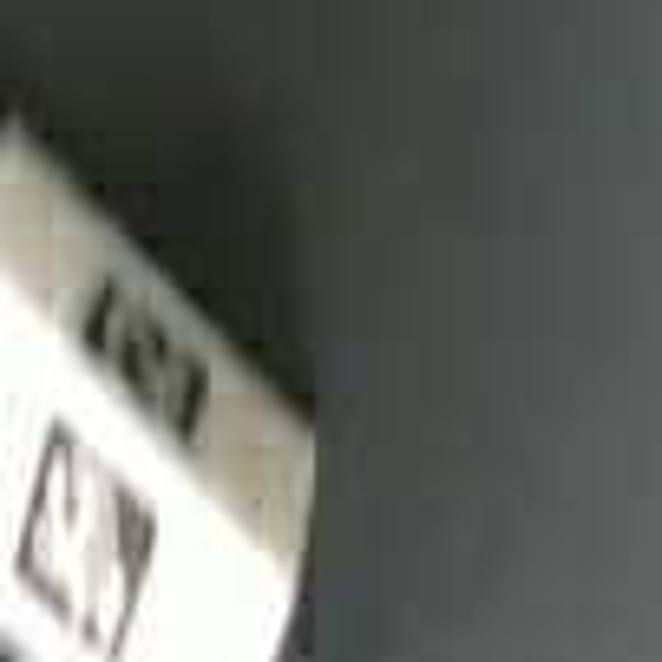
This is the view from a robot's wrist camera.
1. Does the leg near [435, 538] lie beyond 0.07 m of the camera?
I can't tell, because I don't see any leg.
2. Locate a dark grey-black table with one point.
[553, 252]
